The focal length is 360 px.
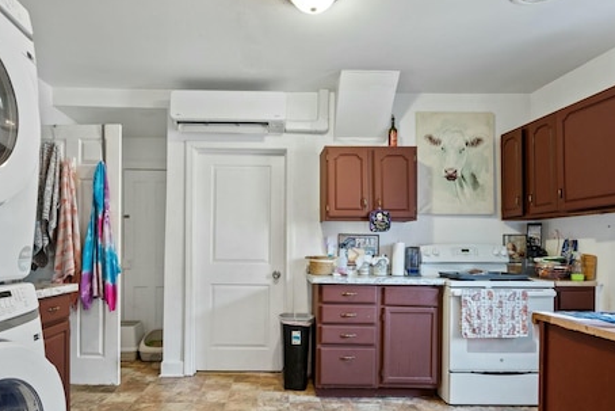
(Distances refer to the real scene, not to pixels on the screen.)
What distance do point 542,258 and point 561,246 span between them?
7.2 inches

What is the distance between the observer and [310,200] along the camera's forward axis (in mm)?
3222

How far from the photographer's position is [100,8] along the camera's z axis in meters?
2.06

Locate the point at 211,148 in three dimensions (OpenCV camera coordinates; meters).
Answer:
(-0.86, -0.50, 3.19)

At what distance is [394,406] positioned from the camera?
8.27 feet

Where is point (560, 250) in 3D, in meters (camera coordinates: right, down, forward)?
(1.98, 0.37, 2.99)

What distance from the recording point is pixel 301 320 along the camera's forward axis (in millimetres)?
2815

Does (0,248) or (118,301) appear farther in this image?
(118,301)

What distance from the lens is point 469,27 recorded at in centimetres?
239

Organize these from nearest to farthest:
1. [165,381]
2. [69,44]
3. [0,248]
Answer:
[0,248]
[69,44]
[165,381]

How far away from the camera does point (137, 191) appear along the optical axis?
379cm

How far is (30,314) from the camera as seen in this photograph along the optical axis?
1022 mm

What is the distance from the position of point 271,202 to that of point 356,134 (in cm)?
97

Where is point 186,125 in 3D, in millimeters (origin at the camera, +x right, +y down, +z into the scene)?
(-1025, -659, 3006)

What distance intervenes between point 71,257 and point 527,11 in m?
3.35

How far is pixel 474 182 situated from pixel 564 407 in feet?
7.84

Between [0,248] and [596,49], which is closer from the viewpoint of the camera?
[0,248]

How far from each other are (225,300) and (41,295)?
5.17 ft

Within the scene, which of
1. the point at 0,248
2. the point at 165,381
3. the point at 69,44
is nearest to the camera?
the point at 0,248

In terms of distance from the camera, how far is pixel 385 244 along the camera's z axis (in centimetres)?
324

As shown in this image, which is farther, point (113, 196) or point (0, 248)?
point (113, 196)

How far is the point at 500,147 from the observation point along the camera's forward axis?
10.9 feet

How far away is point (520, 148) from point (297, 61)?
6.24 feet
